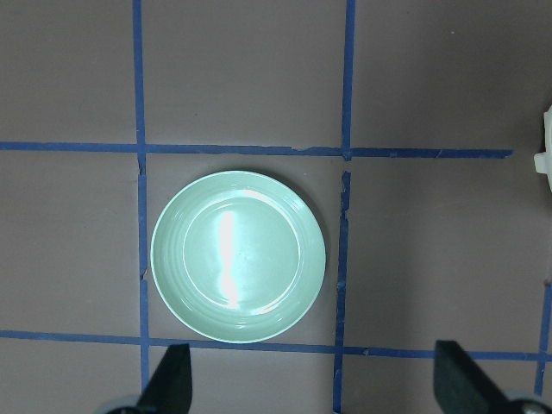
(1) I want to know how far the spot at [365, 380] is from the camera.
Solution: Approximately 49.9 centimeters
(2) Has the spot at [443, 136] got more than 20 centimeters of space between it and the camera?
Solution: Yes
(3) Distance of the spot at [390, 58] from the lens?
Solution: Approximately 44.8 centimeters
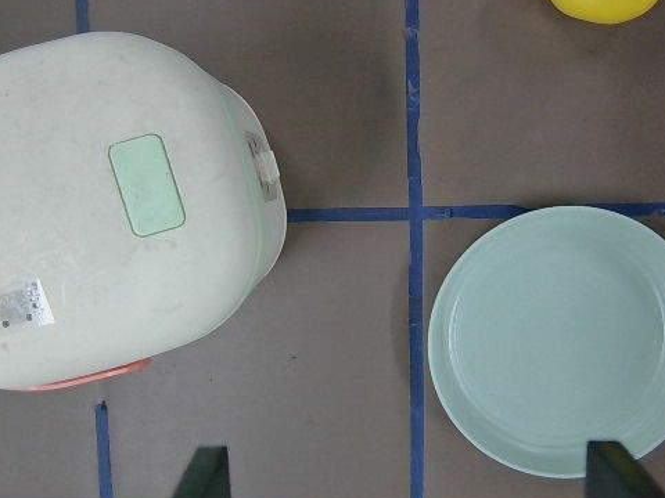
(4) I want to know how far the spot at [455, 224] is from the camera.
Solution: Approximately 48.2 centimeters
(5) Has the spot at [408, 87] got more than 80 centimeters of space between it and the camera?
Solution: No
(6) Distance of the spot at [209, 473] from the lens?
Solution: Approximately 13.6 centimeters
